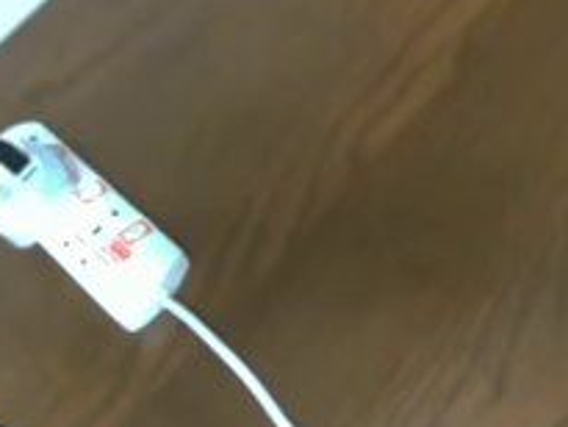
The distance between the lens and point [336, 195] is 63 centimeters.
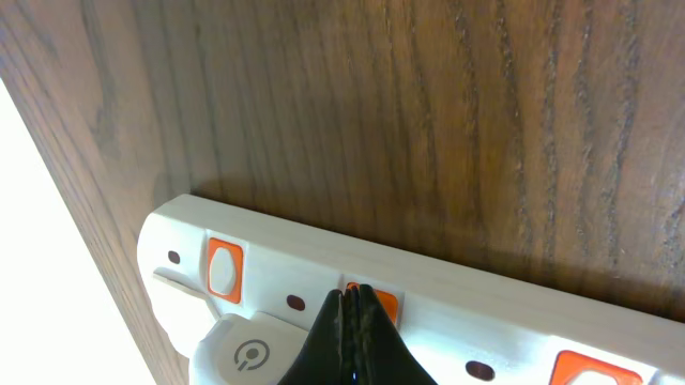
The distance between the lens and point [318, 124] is 11 centimeters.
